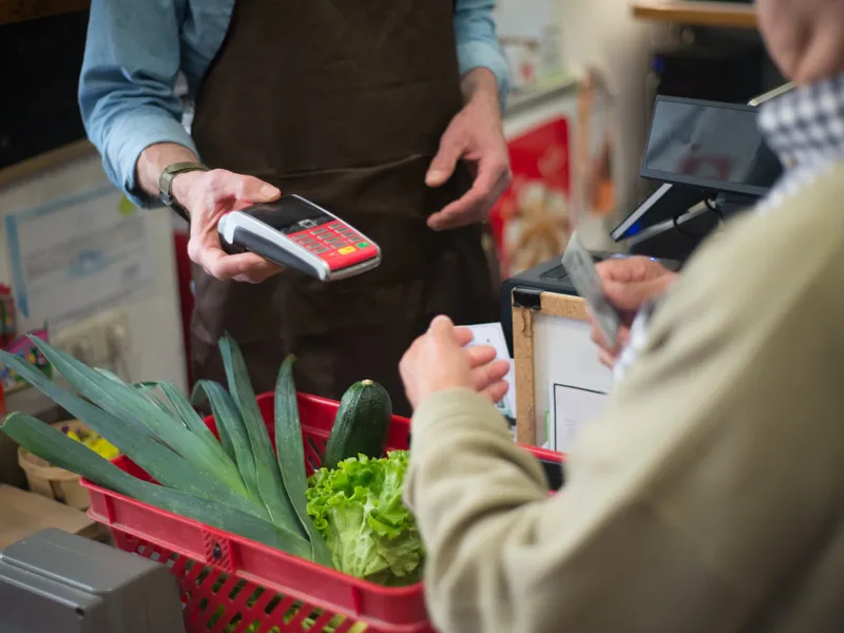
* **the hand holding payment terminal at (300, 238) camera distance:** 1.5 meters
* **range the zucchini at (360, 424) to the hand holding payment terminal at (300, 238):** 0.2 meters
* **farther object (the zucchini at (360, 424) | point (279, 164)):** point (279, 164)
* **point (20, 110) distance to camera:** 2.2 meters
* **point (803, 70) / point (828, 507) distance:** 0.3 meters
